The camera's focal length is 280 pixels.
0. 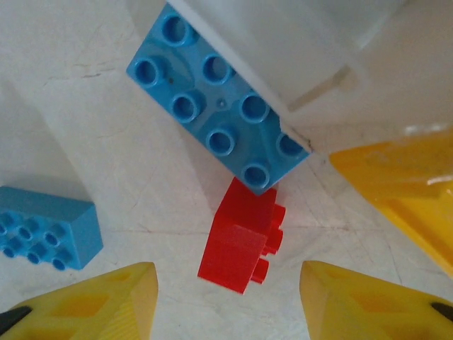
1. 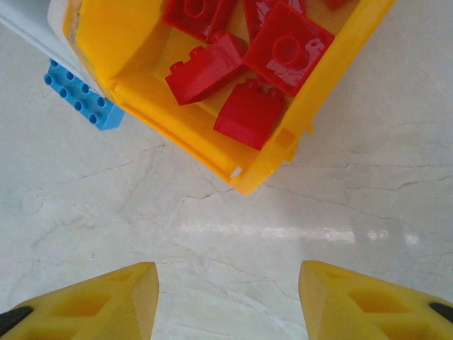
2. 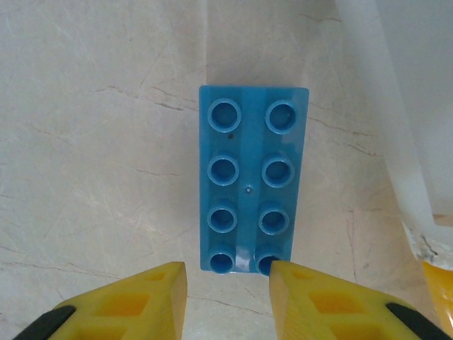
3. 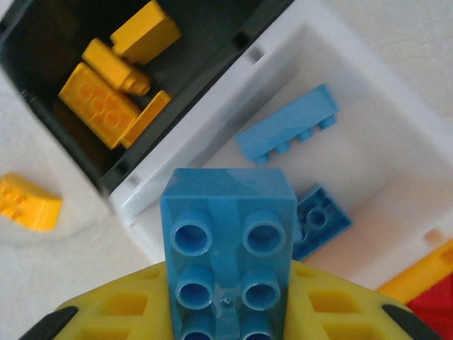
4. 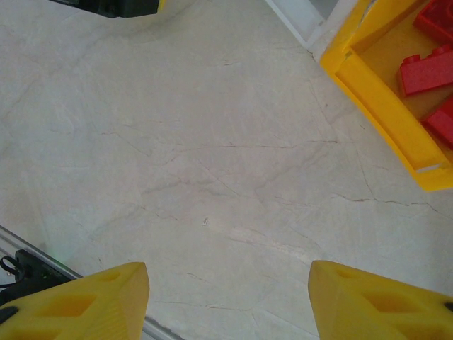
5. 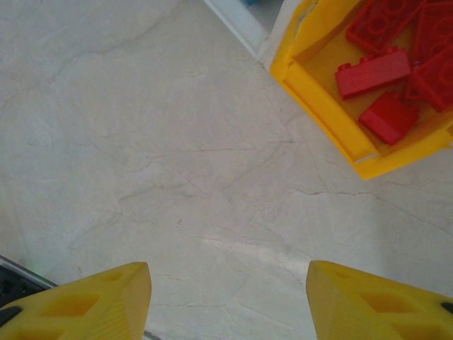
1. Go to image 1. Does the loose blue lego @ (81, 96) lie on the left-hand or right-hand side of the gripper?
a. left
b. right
a.
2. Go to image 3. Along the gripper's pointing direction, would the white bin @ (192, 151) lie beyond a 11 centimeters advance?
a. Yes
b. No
b.
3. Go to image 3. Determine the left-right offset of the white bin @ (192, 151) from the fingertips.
2.0 centimeters left
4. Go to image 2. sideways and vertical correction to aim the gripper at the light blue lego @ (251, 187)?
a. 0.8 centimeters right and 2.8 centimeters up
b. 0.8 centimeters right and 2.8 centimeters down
a.
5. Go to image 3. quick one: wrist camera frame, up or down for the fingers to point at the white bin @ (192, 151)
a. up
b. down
a.
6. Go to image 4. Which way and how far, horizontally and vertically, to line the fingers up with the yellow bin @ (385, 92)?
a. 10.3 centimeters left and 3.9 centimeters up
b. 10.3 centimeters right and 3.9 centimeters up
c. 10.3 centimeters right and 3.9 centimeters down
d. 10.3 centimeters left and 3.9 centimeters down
b.
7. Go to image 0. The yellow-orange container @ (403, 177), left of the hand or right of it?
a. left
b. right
b.
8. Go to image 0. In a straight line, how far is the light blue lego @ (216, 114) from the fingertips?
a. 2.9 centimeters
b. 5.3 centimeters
b.
